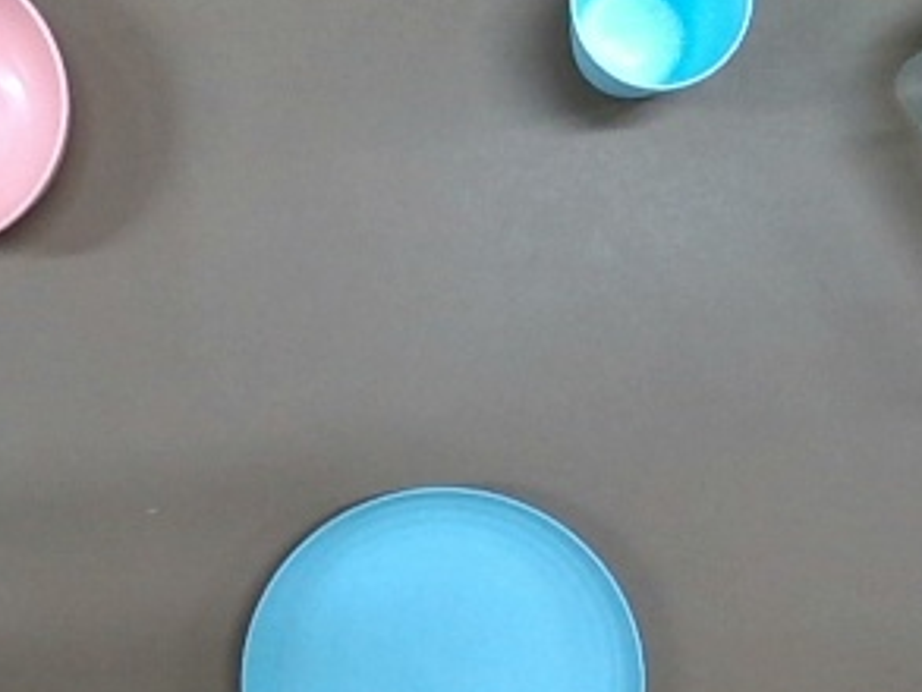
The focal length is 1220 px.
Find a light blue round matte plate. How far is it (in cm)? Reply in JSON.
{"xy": [442, 658], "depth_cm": 62.3}
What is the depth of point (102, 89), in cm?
60.1
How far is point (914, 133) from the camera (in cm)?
59.6
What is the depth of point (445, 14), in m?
0.59
